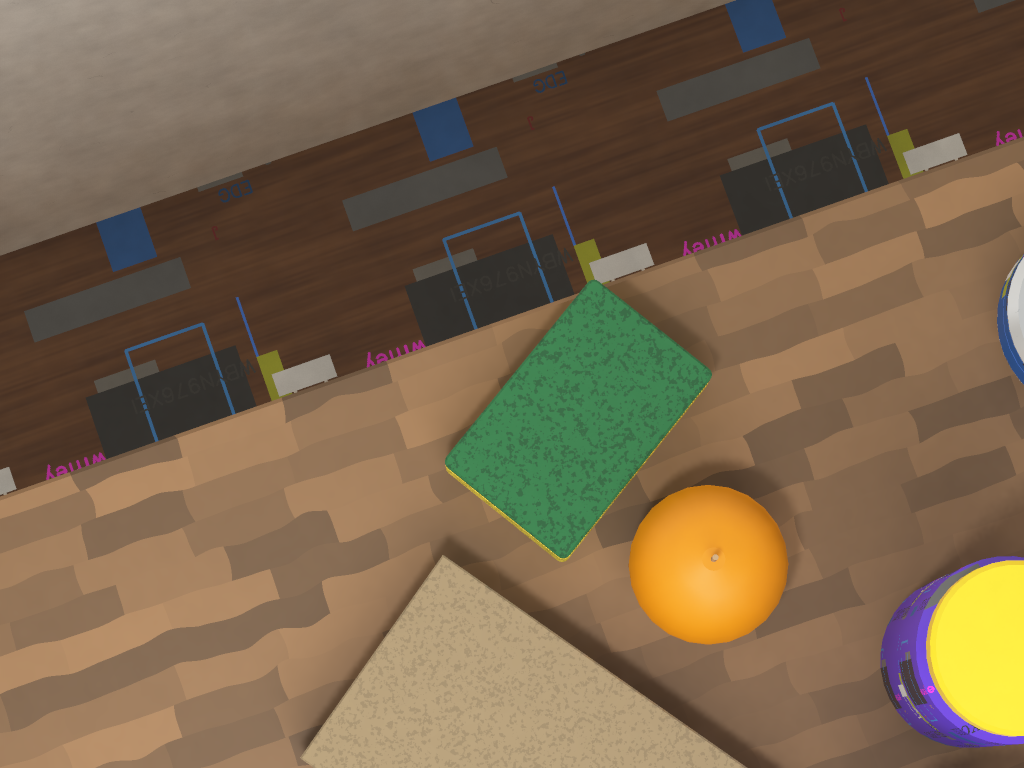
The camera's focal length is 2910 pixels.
### For the log: distance between the sponge near (577,420) and the surface at (344,698)?
0.16 m

### i need the depth for the sponge near (577,420)
1.27 m

### Estimate how far the surface at (573,515) lies from the surface at (590,411) in the physical scene.
0.05 m

### how far the surface at (885,687) from the surface at (832,402)
0.13 m

